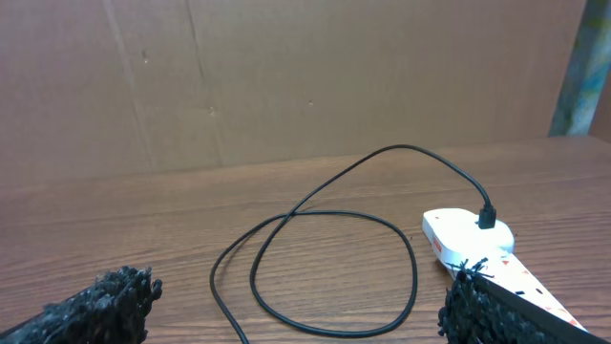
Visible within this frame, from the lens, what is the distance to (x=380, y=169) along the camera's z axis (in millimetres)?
562

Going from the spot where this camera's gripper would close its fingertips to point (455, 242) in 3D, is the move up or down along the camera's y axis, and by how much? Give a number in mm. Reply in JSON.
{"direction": "down", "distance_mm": 34}

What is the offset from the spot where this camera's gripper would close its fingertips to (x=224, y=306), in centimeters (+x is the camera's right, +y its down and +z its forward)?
(-7.9, 10.2, 21.8)

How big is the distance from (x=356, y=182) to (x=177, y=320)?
33.4 cm

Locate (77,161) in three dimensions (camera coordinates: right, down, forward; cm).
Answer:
(-47.3, -1.9, 64.6)

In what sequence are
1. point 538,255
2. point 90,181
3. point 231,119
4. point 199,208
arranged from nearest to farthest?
point 538,255 → point 199,208 → point 231,119 → point 90,181

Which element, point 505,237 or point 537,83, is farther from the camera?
point 537,83

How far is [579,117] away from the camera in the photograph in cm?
59.6

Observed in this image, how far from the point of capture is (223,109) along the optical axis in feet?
1.958

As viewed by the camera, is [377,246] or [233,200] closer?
[377,246]

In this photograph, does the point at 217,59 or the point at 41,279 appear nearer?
the point at 41,279

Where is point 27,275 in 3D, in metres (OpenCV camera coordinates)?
(-0.356, 0.135, 0.397)

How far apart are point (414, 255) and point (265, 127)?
0.372 meters

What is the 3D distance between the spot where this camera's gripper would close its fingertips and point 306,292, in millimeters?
249

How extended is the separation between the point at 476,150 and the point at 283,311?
485 mm

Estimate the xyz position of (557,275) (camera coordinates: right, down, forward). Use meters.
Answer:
(0.257, 0.106, 0.310)

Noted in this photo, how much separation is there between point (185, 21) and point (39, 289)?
0.448 m

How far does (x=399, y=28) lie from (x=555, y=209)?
0.363 meters

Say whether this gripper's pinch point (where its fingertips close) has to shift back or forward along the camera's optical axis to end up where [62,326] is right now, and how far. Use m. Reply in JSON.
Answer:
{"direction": "back", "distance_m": 0.034}

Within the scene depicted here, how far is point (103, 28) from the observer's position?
1.764 feet

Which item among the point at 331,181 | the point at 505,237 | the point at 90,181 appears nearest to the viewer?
the point at 505,237

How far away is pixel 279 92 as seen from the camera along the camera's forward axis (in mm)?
582

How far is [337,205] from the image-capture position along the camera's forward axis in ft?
1.538

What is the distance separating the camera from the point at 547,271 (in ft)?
1.036

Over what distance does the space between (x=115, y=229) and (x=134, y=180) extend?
0.185 metres

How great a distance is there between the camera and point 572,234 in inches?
14.18

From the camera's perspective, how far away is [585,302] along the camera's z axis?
0.280 meters
